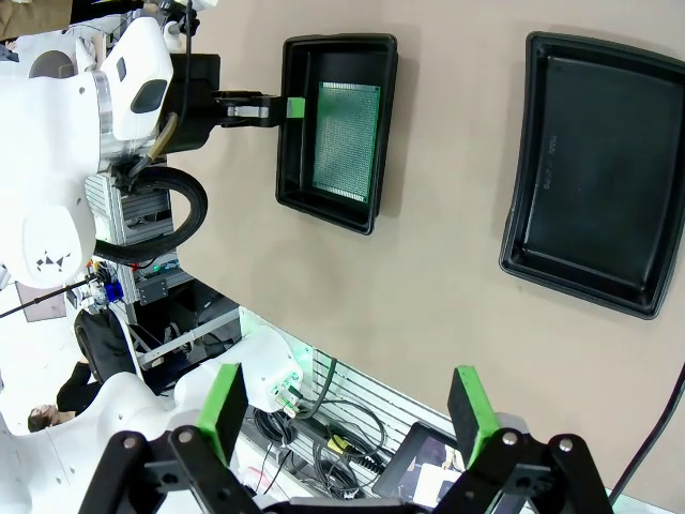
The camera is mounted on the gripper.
Is the surface at (x=148, y=277) nearer to the point the photo was taken from than the surface at (x=596, y=120)? True or false?
=> false
What's farther from the viewpoint: the surface at (x=108, y=228) or the surface at (x=585, y=109)?
=> the surface at (x=108, y=228)
Tell me which of the surface at (x=231, y=54) and the surface at (x=178, y=327) is more distant from the lens.
=> the surface at (x=178, y=327)
Give the depth of the surface at (x=378, y=483) relative to the camera. Use cm.
=> 59 centimetres
Please give distance of the surface at (x=178, y=327) from the surface at (x=148, y=277). Use cm.
=> 97 centimetres
